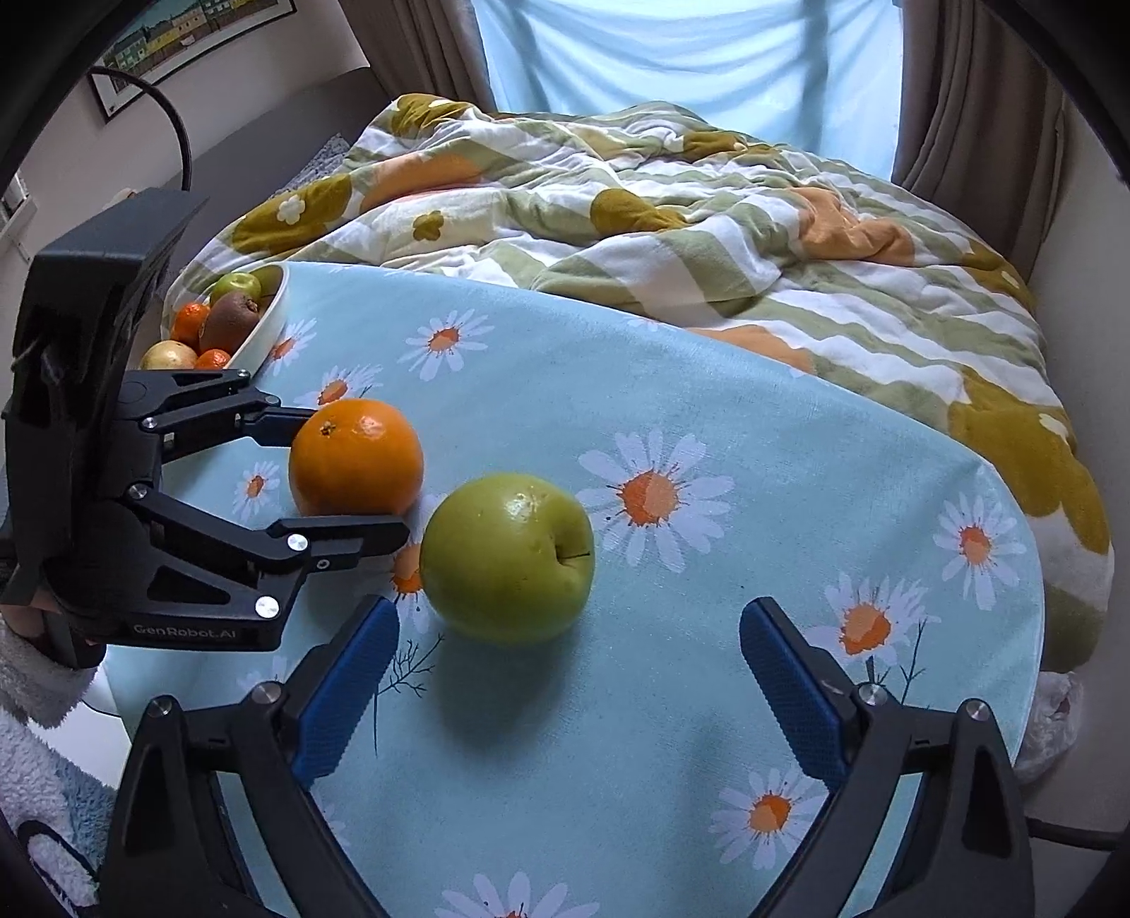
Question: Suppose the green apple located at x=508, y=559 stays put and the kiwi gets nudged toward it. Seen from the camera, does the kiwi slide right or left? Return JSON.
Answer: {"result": "right"}

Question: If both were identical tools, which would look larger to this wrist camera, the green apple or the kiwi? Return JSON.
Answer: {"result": "the green apple"}

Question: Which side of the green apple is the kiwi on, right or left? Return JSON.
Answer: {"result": "left"}

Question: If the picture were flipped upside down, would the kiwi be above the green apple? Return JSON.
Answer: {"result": "no"}

